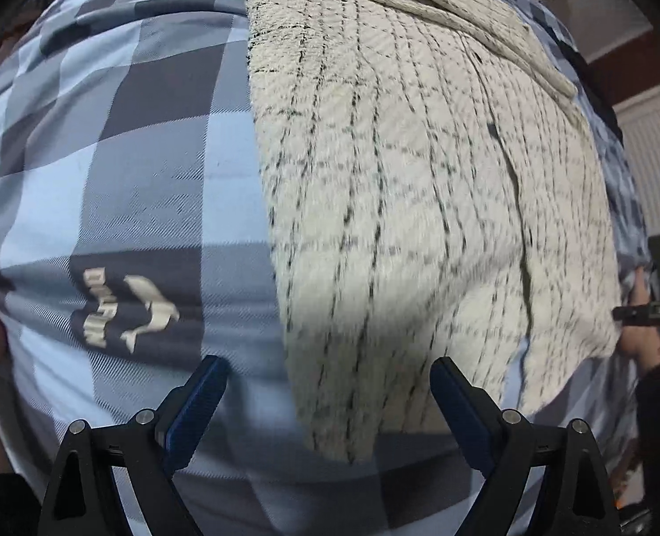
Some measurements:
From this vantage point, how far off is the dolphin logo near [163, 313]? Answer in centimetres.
12.0 cm
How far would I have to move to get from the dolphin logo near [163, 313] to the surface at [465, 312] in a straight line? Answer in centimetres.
17.5 cm
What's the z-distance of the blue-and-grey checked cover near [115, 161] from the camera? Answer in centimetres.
12.1 cm
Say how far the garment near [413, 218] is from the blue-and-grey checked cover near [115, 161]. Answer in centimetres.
17.7 cm
